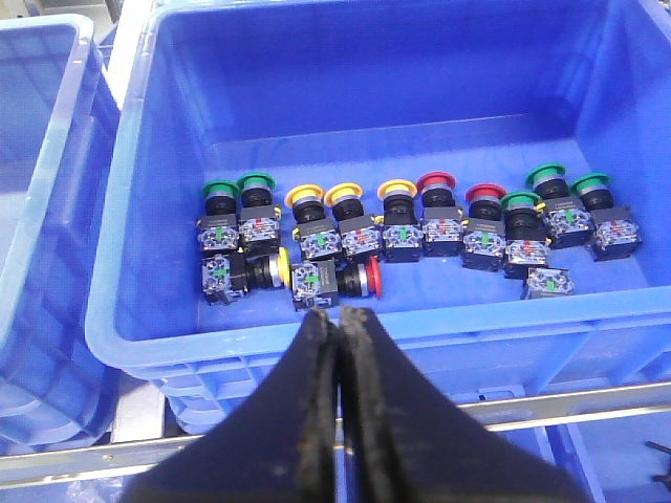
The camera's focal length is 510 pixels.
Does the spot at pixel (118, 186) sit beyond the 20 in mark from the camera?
Nope.
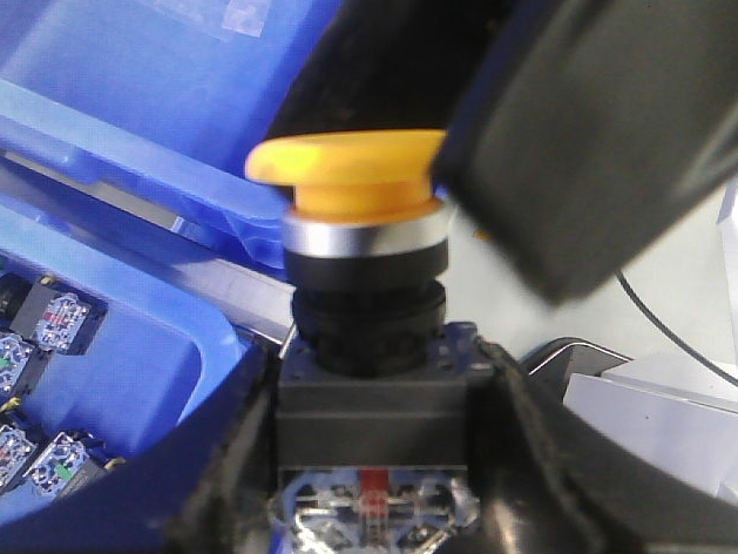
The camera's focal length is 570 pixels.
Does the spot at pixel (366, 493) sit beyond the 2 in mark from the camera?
Yep.
